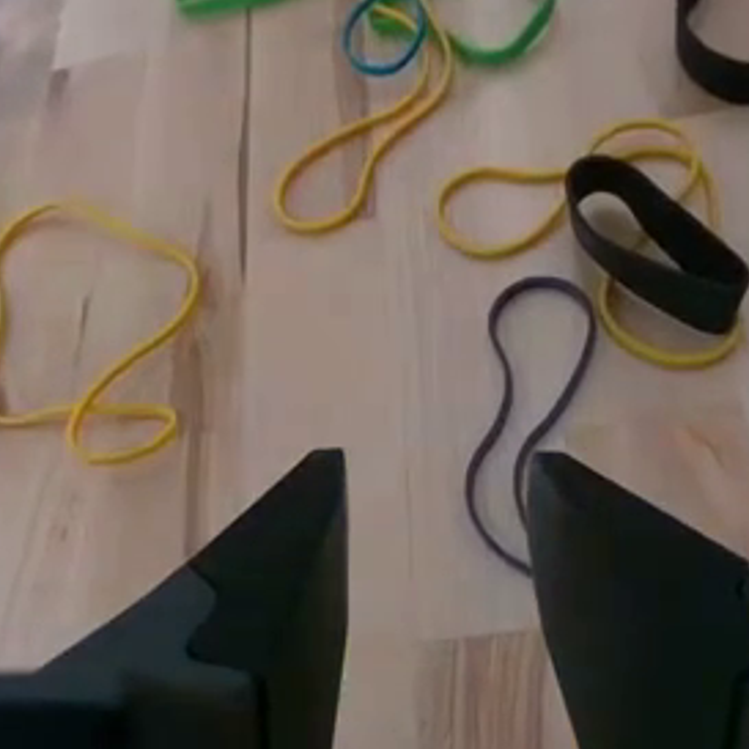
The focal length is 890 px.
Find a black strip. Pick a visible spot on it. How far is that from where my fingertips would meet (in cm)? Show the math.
Where the fingertips would meet: at (441, 490), depth ≈ 11.0 cm
Black strip: at (695, 289), depth ≈ 21.6 cm
Forward = object depth - fingertip depth = 21.6 - 11.0 = 10.6 cm
Right of the fingertips ≈ 7.2 cm
Down from the fingertips ≈ -3.0 cm
Straight-line distance = sqrt(forward^2 + right^2 + down^2) = sqrt(10.6^2 + 7.2^2 + (-3.0)^2) = 13.2 cm
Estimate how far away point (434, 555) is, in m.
0.218
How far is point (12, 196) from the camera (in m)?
0.328
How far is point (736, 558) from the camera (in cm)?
7.6
